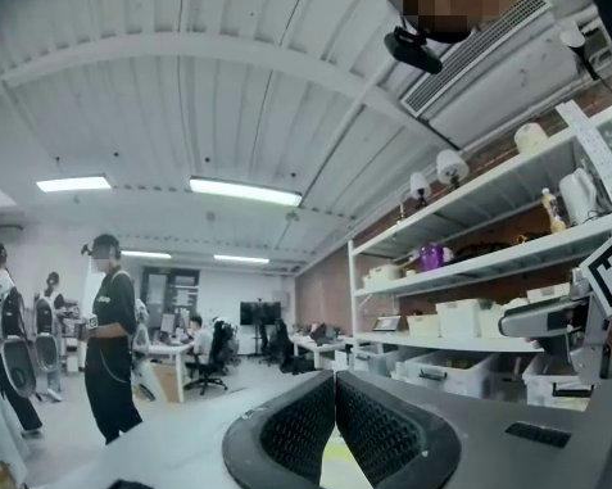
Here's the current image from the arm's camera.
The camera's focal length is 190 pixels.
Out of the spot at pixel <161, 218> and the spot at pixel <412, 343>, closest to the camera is the spot at pixel <412, 343>.
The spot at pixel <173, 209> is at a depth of 3.16 m.
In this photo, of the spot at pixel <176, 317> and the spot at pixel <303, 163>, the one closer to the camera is the spot at pixel <303, 163>.
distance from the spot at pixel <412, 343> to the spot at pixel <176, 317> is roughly 4.07 m
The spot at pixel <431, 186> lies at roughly 1.96 m from the camera.
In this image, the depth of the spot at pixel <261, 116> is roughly 1.72 m.
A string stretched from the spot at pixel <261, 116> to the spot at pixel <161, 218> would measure 2.94 m.
